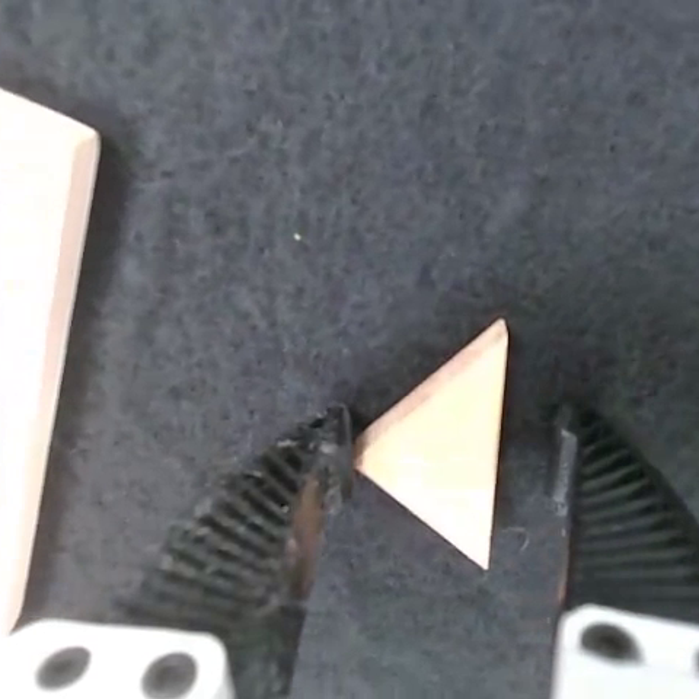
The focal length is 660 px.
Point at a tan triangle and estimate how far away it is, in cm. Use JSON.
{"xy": [428, 452], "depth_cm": 11.4}
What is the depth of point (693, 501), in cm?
12.3
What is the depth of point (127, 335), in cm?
11.1
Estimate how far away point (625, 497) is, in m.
0.098
